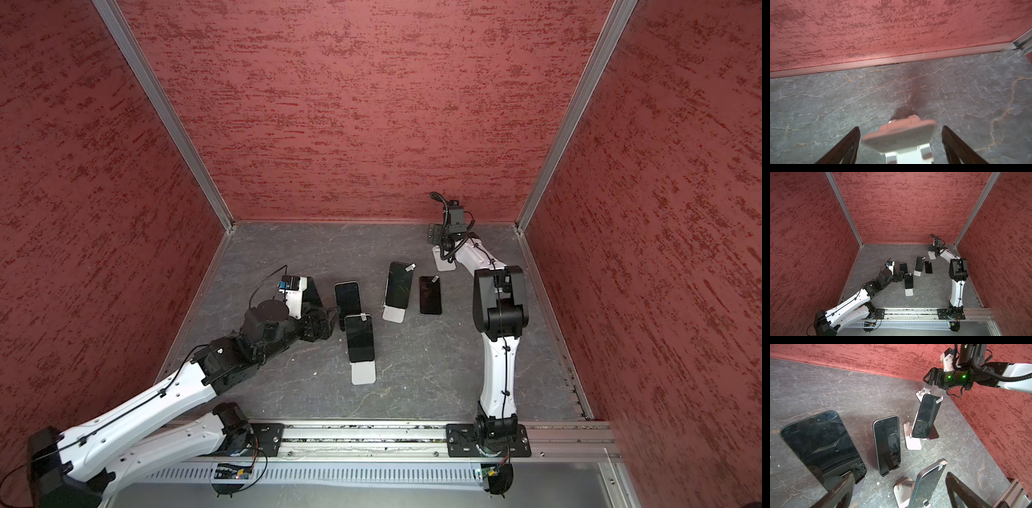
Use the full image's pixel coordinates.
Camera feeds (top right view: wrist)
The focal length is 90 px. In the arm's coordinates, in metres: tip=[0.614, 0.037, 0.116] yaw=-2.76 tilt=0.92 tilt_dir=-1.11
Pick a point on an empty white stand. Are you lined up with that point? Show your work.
Empty white stand: pixel (901, 136)
Where the gripper would land if lowered straight down: (899, 133)
Gap right in the image: about 0.003 m
Gap up in the image: about -0.002 m
Image right, in the arm's axes = (cos(yaw), sin(yaw)) = (cos(-2.76), sin(-2.76)) = (-0.928, -0.372)
Image up, in the arm's axes = (-sin(yaw), cos(yaw)) = (0.372, -0.928)
Move = gap right * image right + gap up * image up = 0.003 * (-0.928, -0.372) + (-0.002) * (0.372, -0.928) = (-0.004, 0.001) m
Target = tip + move = (0.614, 0.037) + (-0.004, 0.001) = (0.610, 0.038) m
Length of the move = sqrt((-0.004)^2 + 0.001^2) = 0.004 m
Lined up (within 0.02 m)? 0.004 < 0.02, so yes
